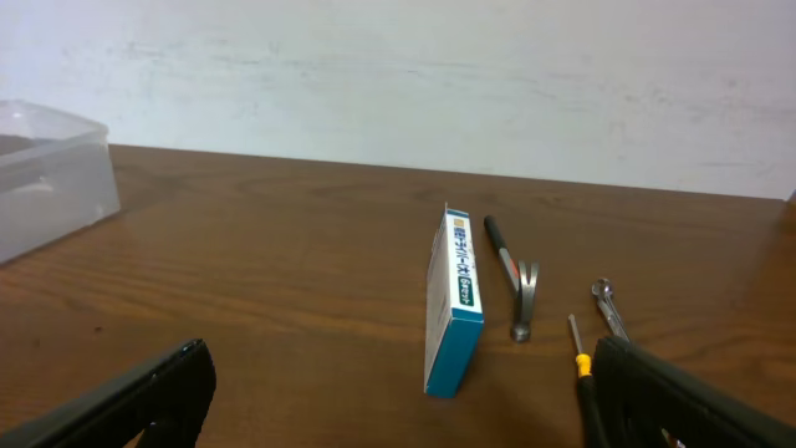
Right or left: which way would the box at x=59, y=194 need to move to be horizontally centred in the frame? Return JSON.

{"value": "right"}

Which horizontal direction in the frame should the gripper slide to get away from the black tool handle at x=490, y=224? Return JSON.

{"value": "left"}

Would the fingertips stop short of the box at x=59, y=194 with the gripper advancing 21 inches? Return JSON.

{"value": false}

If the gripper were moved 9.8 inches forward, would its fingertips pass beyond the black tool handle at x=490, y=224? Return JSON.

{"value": false}

